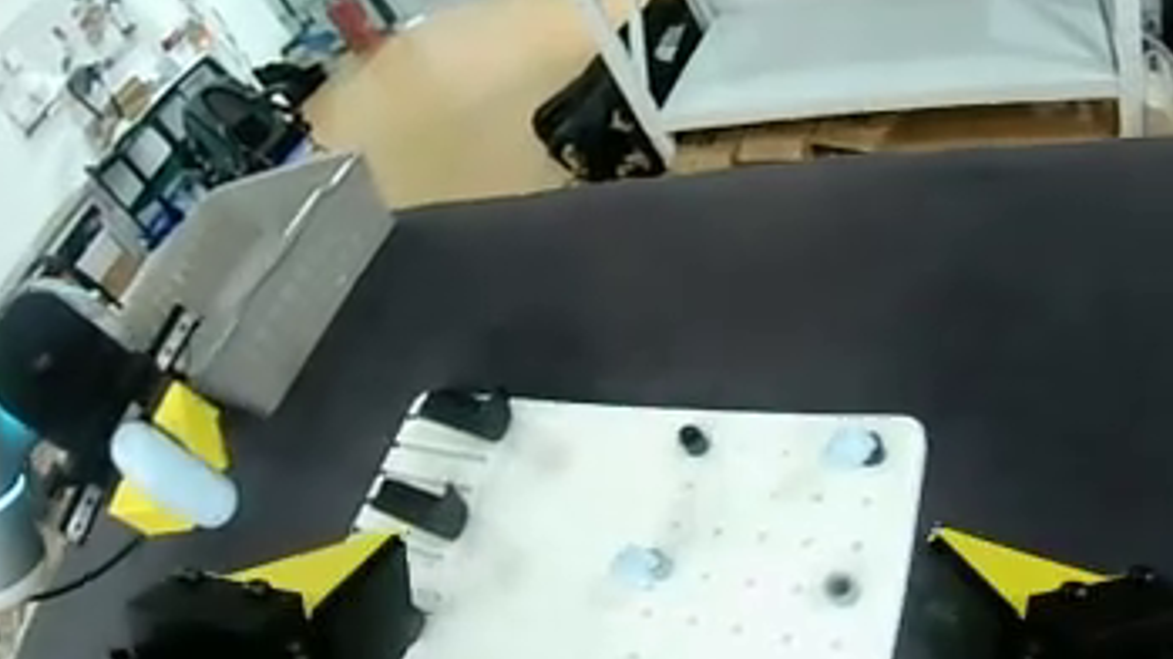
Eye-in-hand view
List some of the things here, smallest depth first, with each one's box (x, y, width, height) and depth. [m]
- light blue knob: [612, 545, 60, 43]; 0.265 m
- light blue knob: [823, 427, 61, 44]; 0.266 m
- black plastic clip: [370, 477, 101, 64]; 0.313 m
- black plastic clip: [417, 387, 94, 57]; 0.354 m
- black office chair: [188, 84, 121, 94]; 2.315 m

